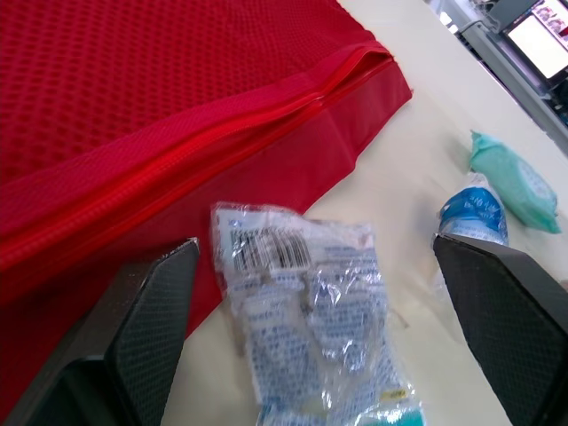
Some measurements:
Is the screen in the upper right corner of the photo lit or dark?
Lit
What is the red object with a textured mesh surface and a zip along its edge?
It appears to be a red zippered pouch or bag.
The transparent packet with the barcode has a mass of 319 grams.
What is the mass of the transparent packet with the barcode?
The transparent packet with the barcode has a mass of 319 grams.
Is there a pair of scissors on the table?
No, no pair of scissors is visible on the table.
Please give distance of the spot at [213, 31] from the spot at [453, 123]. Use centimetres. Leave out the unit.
25
